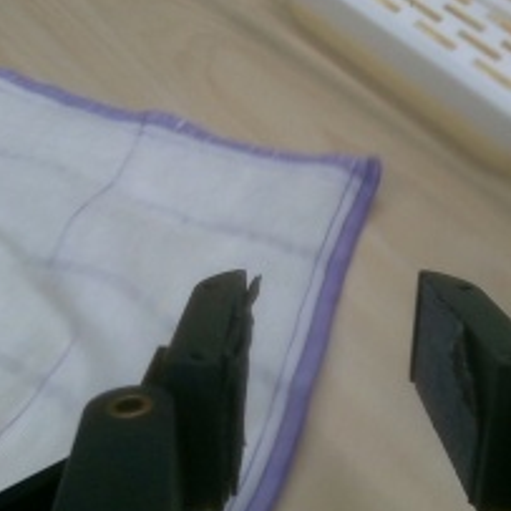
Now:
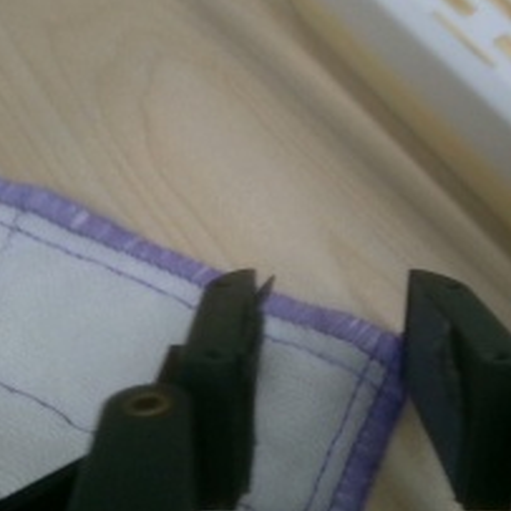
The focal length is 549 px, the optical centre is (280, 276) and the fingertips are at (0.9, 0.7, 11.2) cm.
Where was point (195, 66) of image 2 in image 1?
[237, 51]
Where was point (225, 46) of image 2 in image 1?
[254, 40]
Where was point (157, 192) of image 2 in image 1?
[223, 112]
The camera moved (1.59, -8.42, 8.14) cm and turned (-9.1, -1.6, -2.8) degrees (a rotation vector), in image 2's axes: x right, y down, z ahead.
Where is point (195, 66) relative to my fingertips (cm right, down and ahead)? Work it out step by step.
Match in image 1: (237, 51)
Lens distortion: small
With the camera's turn undone = (237, 51) rotated by (9.1, 1.6, 2.8) degrees = (264, -60)
Shift in y = -60 − 66 = -126 px
Pixels from centre = -60 − 276 = -336 px
Depth = (focal length × move down − pixels from centre × move ahead) ÷ shift = (549 × (-8.42) − (-336) × 8.14) ÷ (-126) = (-4622.58 − (-2735.04)) ÷ (-126) = -1887.54 ÷ (-126) = 15.0 cm
Right of the camera = (x − centre x) × depth ÷ focal length = (195 − 280) × 15.0 ÷ 549 = -2.3 cm
Down from the camera = (y − centre y) × depth ÷ focal length = (66 − 276) × 15.0 ÷ 549 = -5.7 cm
Offset = (right, down, depth) − fingertips = (-2.3, -5.7, 15.0) − (0.9, 0.7, 11.2) = (-3.2, -6.4, 3.8) cm
Would closing now pinch that exact spot? no
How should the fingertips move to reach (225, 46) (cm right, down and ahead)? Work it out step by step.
Match in image 1: (254, 40)
Lens distortion: small
With the camera's turn undone = (254, 40) rotated by (9.1, 1.6, 2.8) degrees = (283, -72)
Shift in y = -72 − 46 = -118 px
Pixels from centre = -72 − 276 = -348 px
Depth = (focal length × move down − pixels from centre × move ahead) ÷ shift = (549 × (-8.42) − (-348) × 8.14) ÷ (-118) = (-4622.58 − (-2832.72)) ÷ (-118) = -1789.86 ÷ (-118) = 15.2 cm
Right of the camera = (x − centre x) × depth ÷ focal length = (225 − 280) × 15.2 ÷ 549 = -1.5 cm
Down from the camera = (y − centre y) × depth ÷ focal length = (46 − 276) × 15.2 ÷ 549 = -6.4 cm
Offset = (right, down, depth) − fingertips = (-1.5, -6.4, 15.2) − (0.9, 0.7, 11.2) = (-2.4, -7.1, 4.0) cm
Would closing now pinch that exact spot? no
